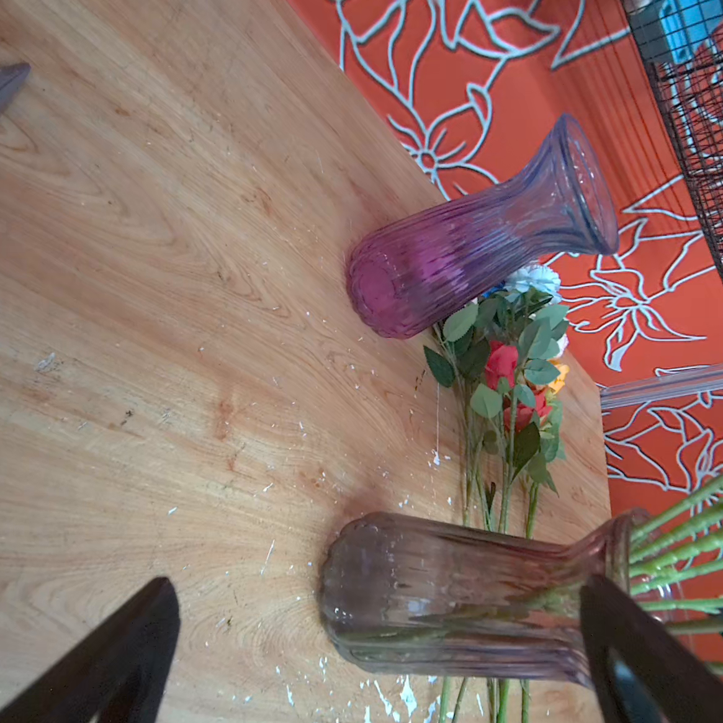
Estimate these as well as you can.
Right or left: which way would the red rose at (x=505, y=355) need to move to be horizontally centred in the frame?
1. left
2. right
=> 1
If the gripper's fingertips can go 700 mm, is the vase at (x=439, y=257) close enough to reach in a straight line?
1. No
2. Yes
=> 2
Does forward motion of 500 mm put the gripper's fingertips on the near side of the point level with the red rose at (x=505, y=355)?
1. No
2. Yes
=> 1
